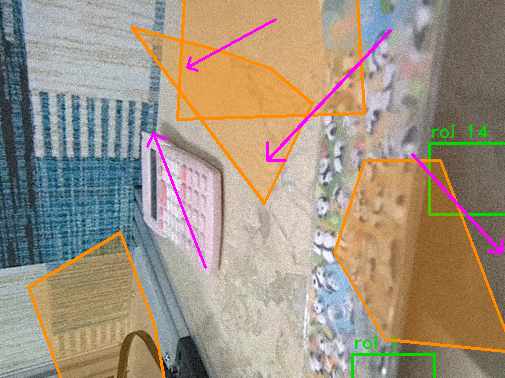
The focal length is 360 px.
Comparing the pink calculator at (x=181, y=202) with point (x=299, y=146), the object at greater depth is the pink calculator at (x=181, y=202).
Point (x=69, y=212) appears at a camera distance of 0.485 m.
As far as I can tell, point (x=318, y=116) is 0.160 m from the camera.
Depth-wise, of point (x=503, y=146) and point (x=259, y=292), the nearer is point (x=503, y=146).
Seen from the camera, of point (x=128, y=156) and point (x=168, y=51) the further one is point (x=128, y=156).
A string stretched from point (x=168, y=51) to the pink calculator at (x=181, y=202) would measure 0.133 m.
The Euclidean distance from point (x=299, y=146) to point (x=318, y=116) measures 0.019 m.
